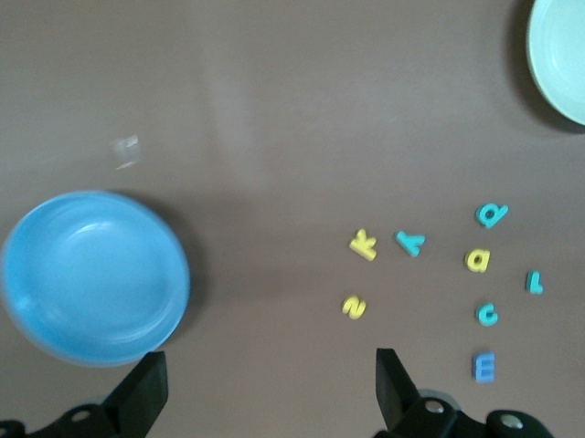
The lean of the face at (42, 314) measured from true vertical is 57 deg.
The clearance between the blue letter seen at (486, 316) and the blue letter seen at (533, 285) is 1.7in.
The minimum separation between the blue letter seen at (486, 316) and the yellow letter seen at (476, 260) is 1.7in.
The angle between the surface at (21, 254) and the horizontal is 35 deg.
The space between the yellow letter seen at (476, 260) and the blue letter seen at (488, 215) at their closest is 1.0in.
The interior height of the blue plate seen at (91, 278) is 0.8in.
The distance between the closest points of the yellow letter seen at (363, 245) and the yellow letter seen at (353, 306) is 1.8in.
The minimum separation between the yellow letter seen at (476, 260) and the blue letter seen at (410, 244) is 2.2in.
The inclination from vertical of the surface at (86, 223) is 80 deg.
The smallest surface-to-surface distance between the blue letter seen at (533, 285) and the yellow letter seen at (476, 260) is 2.2in.
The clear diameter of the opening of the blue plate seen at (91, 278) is 7.1in.
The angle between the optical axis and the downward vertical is 10 deg.
